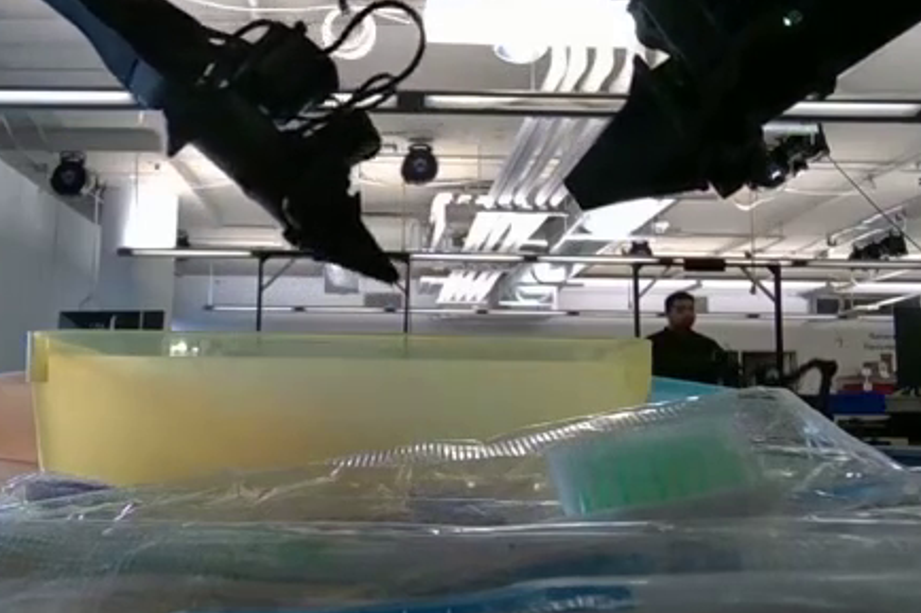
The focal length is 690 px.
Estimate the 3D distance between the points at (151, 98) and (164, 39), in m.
0.06
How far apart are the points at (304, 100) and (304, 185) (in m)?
0.15
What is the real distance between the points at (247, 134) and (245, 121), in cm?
1.0
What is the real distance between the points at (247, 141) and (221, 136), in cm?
2.1
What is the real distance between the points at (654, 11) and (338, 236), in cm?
29.1
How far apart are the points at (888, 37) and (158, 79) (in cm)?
46.3
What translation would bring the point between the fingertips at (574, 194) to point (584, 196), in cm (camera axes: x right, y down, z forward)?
1.0, -0.1, 1.0
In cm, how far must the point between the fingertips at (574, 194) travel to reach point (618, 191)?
2.8
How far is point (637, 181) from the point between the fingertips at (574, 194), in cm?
4.0
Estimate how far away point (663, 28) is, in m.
0.33
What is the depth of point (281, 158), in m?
0.54
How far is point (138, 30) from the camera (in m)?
0.51
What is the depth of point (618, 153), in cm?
39.6
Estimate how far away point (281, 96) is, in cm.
56.5
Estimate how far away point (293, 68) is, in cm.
57.0
